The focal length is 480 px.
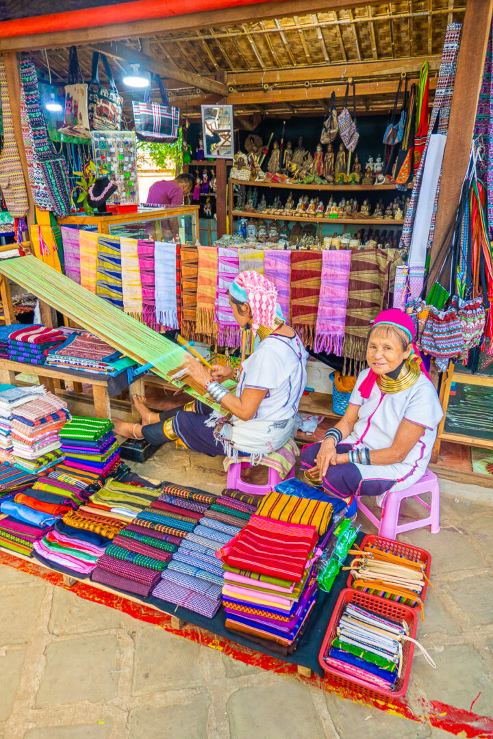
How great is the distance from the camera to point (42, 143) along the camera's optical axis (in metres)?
3.65

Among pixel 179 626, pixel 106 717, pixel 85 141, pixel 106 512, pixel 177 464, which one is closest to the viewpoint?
pixel 106 717

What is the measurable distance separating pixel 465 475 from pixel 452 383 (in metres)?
0.85

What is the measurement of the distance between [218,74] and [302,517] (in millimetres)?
5958

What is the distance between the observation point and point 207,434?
2.94 meters

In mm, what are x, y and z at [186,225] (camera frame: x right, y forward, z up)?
(-658, 5219, 1583)

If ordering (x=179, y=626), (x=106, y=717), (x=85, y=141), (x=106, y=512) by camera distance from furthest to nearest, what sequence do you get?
1. (x=85, y=141)
2. (x=106, y=512)
3. (x=179, y=626)
4. (x=106, y=717)

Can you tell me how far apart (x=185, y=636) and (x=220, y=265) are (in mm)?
2253

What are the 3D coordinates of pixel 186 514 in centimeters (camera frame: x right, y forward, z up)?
(-31, 246, -75)

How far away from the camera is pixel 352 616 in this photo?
1965mm

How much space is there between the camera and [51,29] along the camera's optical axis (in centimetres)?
316

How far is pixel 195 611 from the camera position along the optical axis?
203 centimetres

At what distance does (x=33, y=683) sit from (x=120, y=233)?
10.8 feet

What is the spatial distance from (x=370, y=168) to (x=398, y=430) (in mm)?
4904

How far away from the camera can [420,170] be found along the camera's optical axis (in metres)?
2.79

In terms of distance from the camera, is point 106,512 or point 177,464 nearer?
point 106,512

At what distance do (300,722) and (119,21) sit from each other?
3775mm

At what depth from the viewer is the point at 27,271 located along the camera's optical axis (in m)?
3.32

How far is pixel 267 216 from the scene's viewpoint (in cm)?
664

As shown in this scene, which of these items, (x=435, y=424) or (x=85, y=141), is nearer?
(x=435, y=424)

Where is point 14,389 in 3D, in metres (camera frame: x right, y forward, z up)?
(-1.52, 3.10, -0.13)

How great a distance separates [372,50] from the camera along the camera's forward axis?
17.2 ft

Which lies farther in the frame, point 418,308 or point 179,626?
point 418,308
